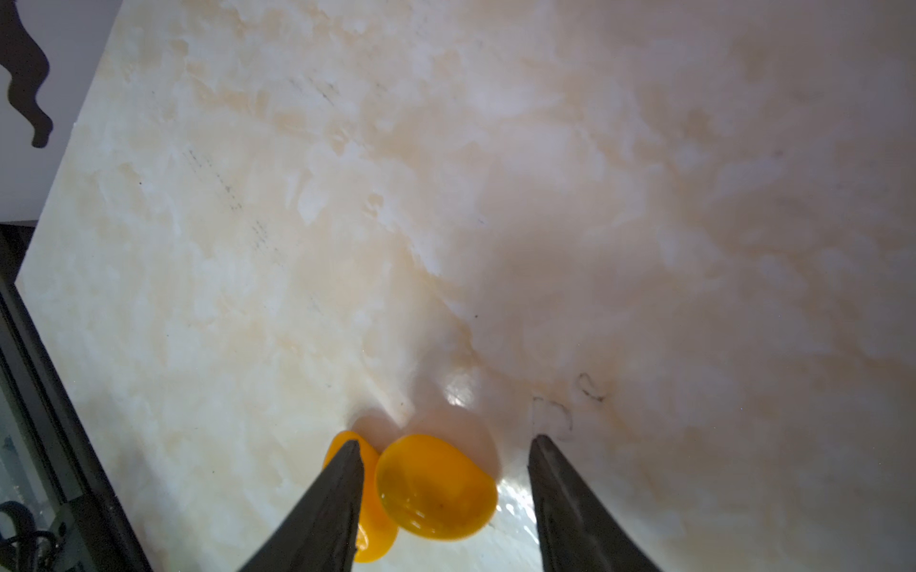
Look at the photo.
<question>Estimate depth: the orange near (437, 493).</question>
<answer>9.3 centimeters</answer>
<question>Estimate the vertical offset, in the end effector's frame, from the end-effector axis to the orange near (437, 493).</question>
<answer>Down 0.8 centimeters</answer>
